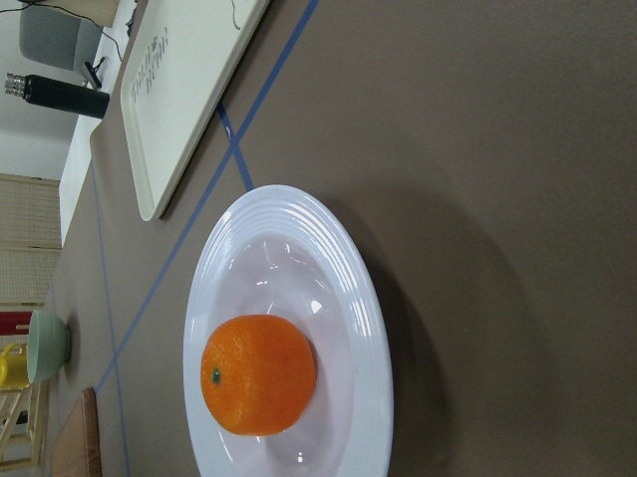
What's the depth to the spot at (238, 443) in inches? about 12 inches
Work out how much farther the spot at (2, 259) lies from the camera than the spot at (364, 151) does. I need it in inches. about 69 inches
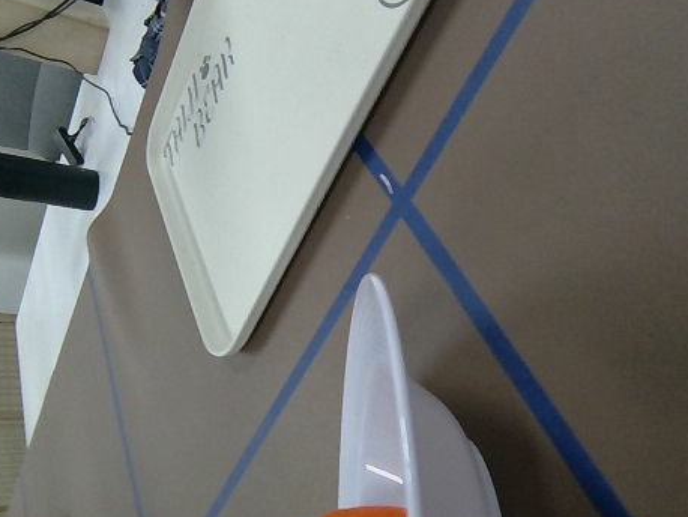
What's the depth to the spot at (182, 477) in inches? about 21 inches
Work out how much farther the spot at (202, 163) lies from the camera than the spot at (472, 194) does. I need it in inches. about 10 inches
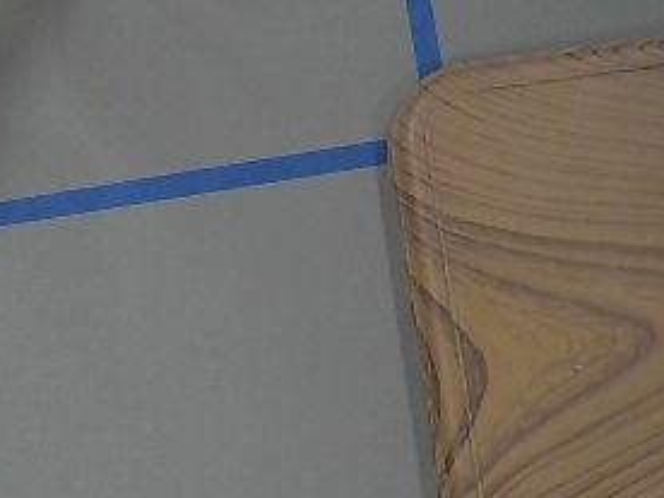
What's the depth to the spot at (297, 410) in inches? about 17 inches
